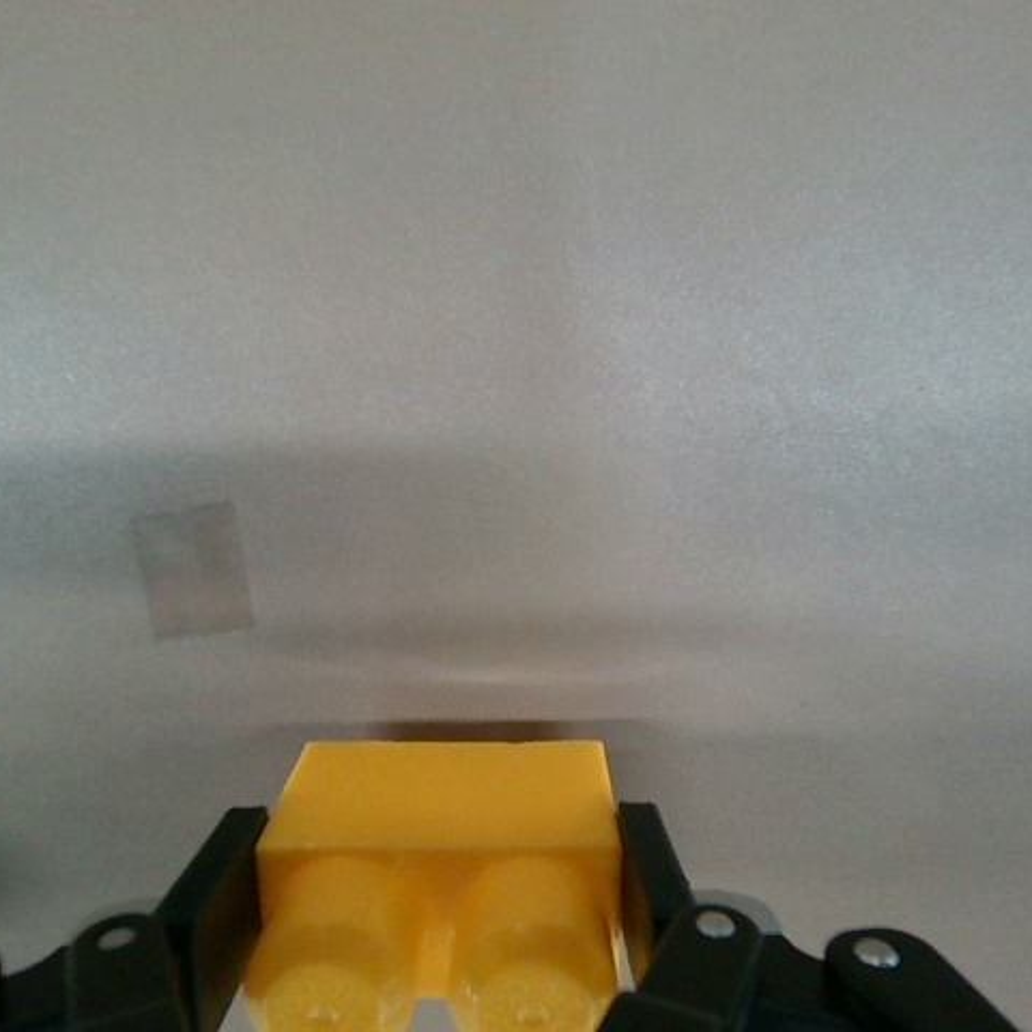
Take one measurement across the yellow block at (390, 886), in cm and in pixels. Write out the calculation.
Actual span ≈ 6.0 cm
Edges: (259, 886), (620, 886)
Span in the image = 620 − 259 = 361 px
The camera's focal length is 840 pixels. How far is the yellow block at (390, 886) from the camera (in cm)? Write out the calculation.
Depth = focal length × actual span / span in the image = 840 × 6.0 / 361 = 14.0 cm
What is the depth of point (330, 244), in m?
0.181
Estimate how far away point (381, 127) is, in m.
0.177
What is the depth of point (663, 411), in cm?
18.5
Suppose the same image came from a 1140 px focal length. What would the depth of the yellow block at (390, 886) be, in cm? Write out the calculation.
Depth = focal length × actual span / span in the image = 1140 × 6.0 / 361 = 18.9 cm
